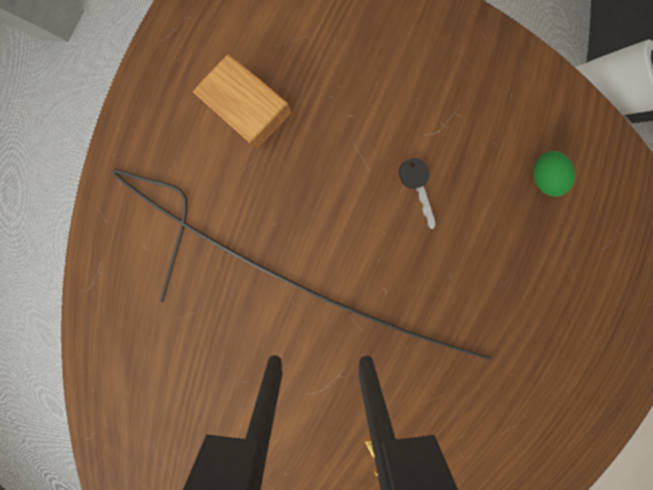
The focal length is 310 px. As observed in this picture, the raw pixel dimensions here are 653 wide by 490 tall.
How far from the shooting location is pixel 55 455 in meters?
1.193

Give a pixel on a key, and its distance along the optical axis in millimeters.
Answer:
(417, 182), 211 millimeters

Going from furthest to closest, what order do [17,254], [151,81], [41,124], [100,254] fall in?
[17,254] → [41,124] → [100,254] → [151,81]

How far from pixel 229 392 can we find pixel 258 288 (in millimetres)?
104

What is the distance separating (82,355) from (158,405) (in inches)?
3.83

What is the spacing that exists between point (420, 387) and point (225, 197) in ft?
0.739

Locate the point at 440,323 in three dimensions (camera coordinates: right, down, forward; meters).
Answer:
(0.092, 0.063, 0.235)

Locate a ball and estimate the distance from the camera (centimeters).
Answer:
[554, 174], 18.4 centimeters

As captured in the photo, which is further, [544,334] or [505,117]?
[544,334]

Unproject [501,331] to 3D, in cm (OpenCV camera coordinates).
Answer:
(15.6, 7.7, 23.9)

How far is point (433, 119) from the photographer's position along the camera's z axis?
0.207m

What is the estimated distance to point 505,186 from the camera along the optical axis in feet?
0.711

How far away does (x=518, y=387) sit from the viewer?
0.253 metres

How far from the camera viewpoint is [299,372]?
9.43 inches

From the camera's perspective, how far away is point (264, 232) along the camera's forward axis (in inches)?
8.60

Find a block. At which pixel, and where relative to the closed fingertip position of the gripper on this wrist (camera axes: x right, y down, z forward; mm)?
[243,100], offset (-49, -147, 40)

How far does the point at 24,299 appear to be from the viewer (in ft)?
3.249

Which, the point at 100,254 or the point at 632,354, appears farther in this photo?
the point at 632,354

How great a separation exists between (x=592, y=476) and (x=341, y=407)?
58.0cm

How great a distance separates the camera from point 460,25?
7.56 inches
